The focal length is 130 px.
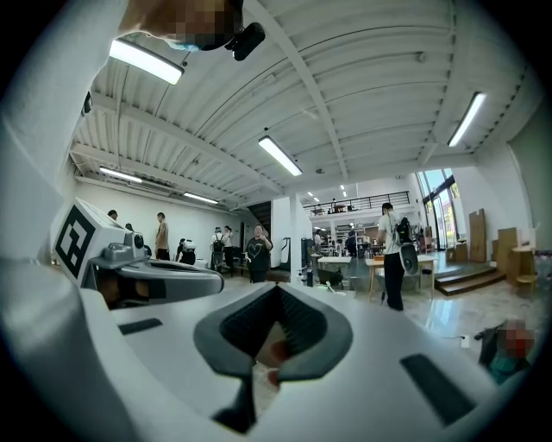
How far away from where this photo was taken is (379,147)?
1732 mm

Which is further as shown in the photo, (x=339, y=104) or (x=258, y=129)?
(x=258, y=129)

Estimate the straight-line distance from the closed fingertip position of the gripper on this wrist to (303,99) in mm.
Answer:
1774

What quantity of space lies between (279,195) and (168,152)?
2791 mm

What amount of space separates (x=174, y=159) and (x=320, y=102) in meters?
2.677

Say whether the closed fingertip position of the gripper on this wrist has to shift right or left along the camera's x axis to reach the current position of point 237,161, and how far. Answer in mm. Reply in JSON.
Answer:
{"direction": "left", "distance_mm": 747}

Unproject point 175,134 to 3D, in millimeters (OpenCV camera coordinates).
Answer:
(-1430, -1191, 1353)

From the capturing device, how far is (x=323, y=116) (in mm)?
1280

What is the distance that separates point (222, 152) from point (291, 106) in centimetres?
137.5

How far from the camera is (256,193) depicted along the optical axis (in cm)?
402.4

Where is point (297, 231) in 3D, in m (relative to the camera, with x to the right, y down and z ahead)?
(0.538, 0.335, 3.316)

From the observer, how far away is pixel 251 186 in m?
3.318

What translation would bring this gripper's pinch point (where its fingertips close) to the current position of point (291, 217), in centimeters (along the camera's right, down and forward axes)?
(39.5, -9.9, 328.0)

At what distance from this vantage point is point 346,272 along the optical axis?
2.284 meters

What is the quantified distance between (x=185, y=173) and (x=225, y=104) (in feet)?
6.864

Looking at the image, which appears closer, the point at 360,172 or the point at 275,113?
the point at 275,113

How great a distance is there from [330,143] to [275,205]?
94.51 inches

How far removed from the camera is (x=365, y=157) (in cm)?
207.9

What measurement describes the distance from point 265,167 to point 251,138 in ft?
2.680

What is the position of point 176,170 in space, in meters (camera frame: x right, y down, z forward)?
(-2.299, -1.104, 2.425)

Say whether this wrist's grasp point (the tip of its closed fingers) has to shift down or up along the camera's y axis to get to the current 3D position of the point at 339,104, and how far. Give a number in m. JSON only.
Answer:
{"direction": "up", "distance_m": 1.405}

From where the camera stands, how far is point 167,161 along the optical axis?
2043 mm

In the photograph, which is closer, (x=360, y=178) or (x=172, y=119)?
(x=172, y=119)

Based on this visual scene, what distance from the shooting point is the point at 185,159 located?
2099 millimetres

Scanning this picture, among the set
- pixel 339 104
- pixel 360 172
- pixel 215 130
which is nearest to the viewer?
pixel 339 104

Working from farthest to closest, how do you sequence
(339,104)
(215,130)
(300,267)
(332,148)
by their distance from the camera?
(300,267)
(332,148)
(215,130)
(339,104)

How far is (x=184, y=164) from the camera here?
7.386 feet
